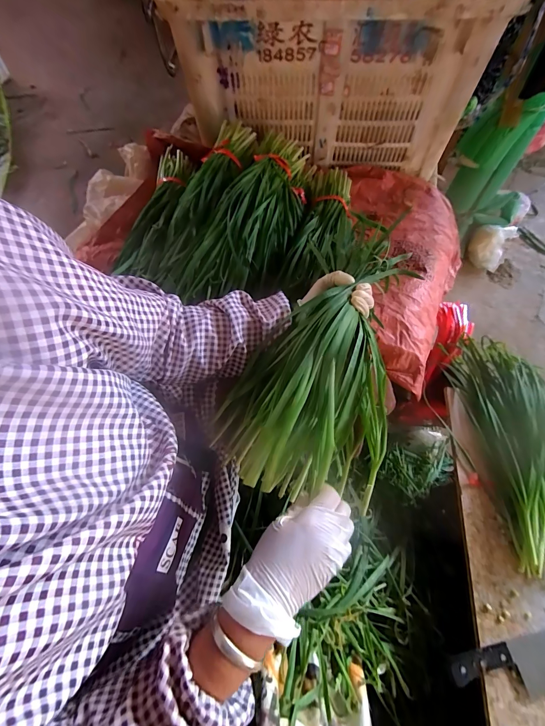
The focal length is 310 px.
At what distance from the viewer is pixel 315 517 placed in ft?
1.012

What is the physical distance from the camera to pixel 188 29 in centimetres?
56.6

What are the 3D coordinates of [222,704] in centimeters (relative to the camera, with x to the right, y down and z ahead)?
(-4.2, 28.5, 26.1)

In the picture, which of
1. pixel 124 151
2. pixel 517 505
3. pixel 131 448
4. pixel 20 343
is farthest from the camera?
pixel 124 151

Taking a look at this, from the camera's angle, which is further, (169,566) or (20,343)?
(169,566)

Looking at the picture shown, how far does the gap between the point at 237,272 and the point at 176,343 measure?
0.194 m

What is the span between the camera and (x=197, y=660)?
26.3 centimetres

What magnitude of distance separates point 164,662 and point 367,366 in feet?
1.197

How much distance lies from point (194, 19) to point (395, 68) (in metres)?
0.393

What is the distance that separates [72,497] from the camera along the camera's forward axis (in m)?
0.208

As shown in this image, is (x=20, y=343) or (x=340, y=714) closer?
(x=20, y=343)

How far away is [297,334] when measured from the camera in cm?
43.9

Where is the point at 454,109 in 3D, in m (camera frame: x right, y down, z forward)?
(0.403, -0.561, 0.690)

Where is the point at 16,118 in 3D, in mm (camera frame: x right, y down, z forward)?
(-1402, -1343, 1708)

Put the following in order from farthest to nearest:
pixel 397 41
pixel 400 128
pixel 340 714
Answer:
pixel 400 128, pixel 397 41, pixel 340 714

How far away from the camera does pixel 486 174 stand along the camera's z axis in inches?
40.11

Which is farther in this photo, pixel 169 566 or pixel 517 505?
pixel 517 505

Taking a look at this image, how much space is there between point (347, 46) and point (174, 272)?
546 mm

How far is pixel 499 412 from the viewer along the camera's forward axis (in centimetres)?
62.3

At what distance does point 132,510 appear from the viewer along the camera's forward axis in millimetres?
233

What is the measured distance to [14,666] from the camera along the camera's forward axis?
0.561 ft

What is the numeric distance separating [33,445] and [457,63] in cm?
92.9

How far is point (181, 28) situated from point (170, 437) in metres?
0.728
